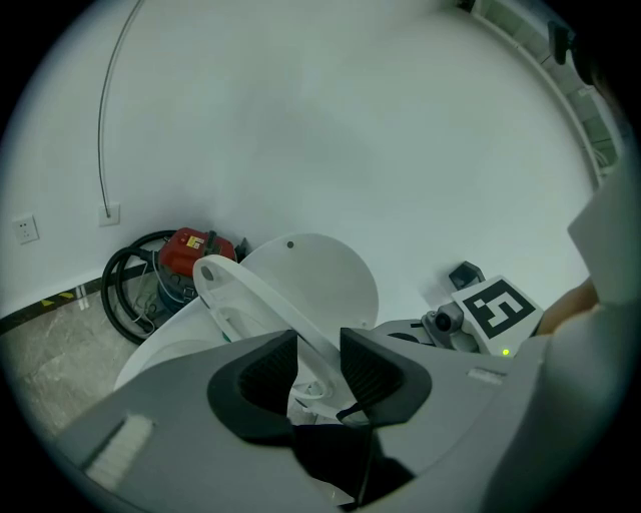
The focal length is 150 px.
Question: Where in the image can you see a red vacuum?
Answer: x=191, y=249

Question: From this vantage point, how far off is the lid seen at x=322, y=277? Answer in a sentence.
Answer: The depth is 338 mm.

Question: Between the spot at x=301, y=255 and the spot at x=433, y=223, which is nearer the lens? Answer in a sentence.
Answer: The spot at x=301, y=255 is closest.

